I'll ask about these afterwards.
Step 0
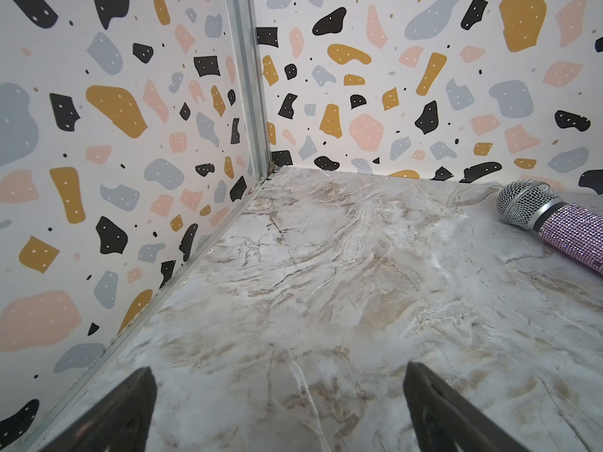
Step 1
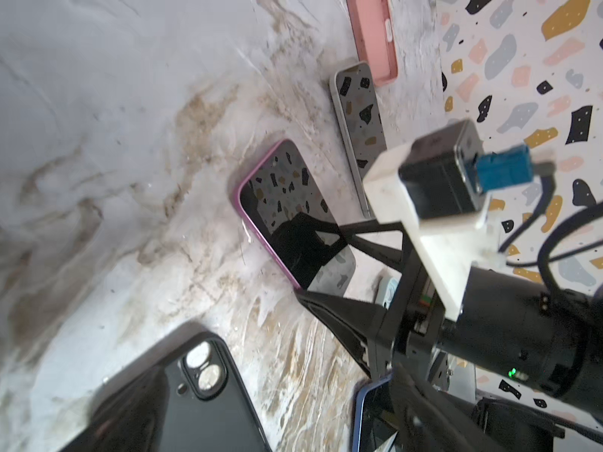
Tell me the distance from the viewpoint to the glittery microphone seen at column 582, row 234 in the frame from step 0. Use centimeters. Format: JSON {"answer_cm": 26.5}
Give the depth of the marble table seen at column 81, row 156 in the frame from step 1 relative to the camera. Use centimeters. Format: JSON {"answer_cm": 11.4}
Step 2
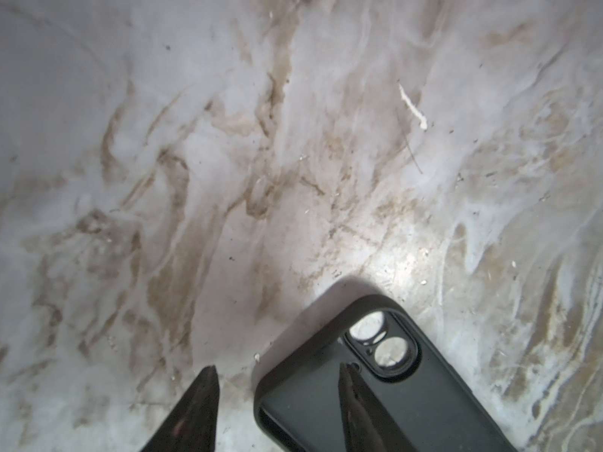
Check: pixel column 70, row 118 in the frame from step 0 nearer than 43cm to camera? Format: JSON {"answer": true}
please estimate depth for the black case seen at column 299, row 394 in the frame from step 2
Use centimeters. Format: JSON {"answer_cm": 11.0}
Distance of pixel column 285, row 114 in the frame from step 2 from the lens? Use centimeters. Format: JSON {"answer_cm": 9.3}
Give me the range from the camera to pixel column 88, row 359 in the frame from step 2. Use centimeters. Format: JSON {"answer_cm": 9.5}
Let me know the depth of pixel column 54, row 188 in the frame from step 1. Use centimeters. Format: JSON {"answer_cm": 10.7}
